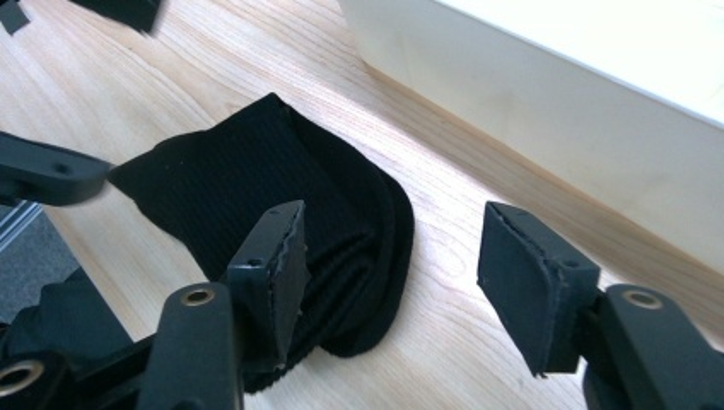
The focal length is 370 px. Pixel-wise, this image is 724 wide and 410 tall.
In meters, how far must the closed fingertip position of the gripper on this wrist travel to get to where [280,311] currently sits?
0.05

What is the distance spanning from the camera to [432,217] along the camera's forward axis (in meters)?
0.18

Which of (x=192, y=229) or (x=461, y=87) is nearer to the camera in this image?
(x=461, y=87)

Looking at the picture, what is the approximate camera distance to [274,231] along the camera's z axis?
3.24 inches

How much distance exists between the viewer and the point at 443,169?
0.19m

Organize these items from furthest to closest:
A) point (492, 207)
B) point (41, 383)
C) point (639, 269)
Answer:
point (639, 269), point (492, 207), point (41, 383)

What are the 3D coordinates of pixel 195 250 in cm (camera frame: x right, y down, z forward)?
(-8.4, 2.3, 18.7)

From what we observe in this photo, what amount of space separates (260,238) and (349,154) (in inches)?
4.32

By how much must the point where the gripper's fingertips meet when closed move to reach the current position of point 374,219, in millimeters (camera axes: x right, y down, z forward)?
(-3, 0, 58)

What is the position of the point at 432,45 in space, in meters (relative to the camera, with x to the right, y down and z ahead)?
(0.029, -0.065, 0.152)

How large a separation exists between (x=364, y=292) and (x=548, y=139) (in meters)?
0.10

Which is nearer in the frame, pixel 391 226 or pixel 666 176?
pixel 666 176

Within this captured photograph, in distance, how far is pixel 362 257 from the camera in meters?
0.16

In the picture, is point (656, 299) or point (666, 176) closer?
point (656, 299)

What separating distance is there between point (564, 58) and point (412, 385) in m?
0.13

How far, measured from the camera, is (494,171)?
18.1 cm

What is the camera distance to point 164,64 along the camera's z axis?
0.860 ft

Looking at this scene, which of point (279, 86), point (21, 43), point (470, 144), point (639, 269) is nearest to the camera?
point (639, 269)

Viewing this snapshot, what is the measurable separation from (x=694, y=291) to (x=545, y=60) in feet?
0.37

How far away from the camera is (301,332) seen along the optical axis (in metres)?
0.15

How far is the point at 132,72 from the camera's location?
0.875 feet

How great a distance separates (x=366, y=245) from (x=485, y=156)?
0.08 meters

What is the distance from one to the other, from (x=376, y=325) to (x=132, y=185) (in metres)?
0.16

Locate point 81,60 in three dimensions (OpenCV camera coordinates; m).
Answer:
(-0.217, -0.112, 0.285)

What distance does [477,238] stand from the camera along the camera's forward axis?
0.559 feet

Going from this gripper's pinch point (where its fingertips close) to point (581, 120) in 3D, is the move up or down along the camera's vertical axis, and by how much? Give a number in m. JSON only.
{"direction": "up", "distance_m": 0.035}

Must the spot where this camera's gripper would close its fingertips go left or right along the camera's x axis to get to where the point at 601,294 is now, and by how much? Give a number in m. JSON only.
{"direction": "right", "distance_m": 0.036}
